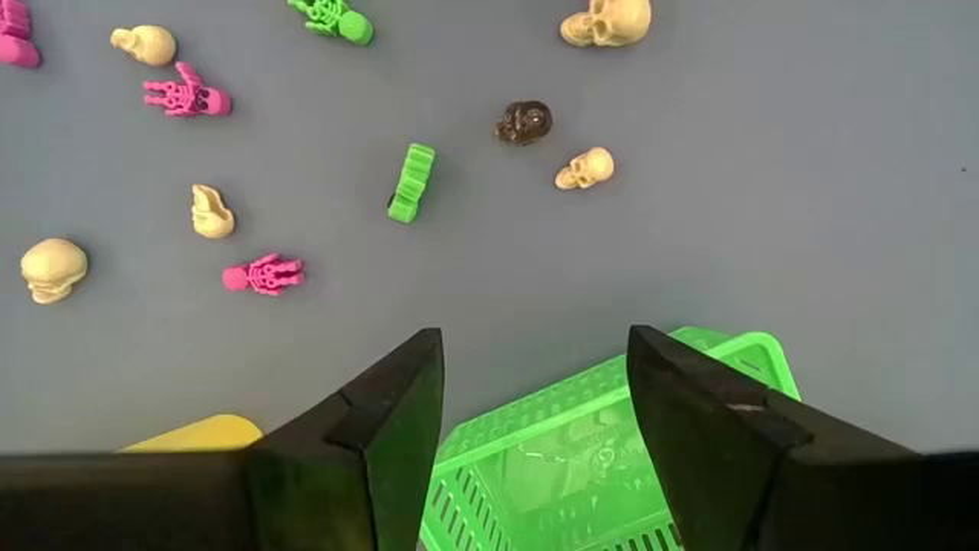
How far must the arm move sideways so the gripper is aligned with the green tray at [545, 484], in millimeters? No need to be exact. Tell me briefly.
Maybe 19 mm to the right.
how do i move the hand so it points straight at the cream skull at [583, 29], left/right and up/down
Give it in millimeters. No need to be exact. Answer in a sentence.
Shift it 28 mm to the right and 77 mm up.
Should the TCP slide left or right to align with the tiny pink skeleton at [269, 274]? Answer in a sentence.
The answer is left.
Teleop check — nudging the hand 70 mm forward, would it still be short of the cream skull at [583, 29]?
yes
